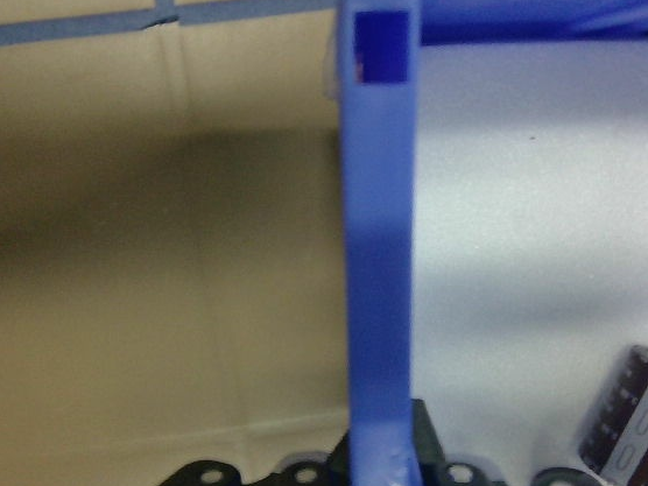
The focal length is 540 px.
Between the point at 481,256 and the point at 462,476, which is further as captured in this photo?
the point at 481,256

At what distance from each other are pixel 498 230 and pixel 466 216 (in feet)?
0.044

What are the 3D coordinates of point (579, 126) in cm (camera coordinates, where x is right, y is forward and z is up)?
(9.2, 19.2, 4.2)

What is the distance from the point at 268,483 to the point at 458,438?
0.428 ft

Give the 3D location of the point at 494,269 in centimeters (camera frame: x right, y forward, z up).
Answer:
(6.4, 20.2, -1.0)

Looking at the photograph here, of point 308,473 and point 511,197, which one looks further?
point 511,197

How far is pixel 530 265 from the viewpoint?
0.662 ft

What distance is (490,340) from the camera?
0.682ft

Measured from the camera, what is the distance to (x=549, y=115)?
0.626ft

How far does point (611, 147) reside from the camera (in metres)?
0.194

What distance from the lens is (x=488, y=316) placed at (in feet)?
0.674

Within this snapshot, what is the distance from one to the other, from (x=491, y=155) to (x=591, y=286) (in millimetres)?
65

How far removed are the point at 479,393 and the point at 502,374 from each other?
1.2 cm

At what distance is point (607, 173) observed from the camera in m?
0.196

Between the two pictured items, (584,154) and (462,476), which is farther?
(584,154)

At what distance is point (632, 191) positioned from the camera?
0.197 metres

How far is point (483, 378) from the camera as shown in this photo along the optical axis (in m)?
0.212

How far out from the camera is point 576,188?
197mm

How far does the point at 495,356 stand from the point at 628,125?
9.8 cm

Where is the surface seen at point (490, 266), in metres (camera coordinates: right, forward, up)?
(0.063, 0.201, -0.009)
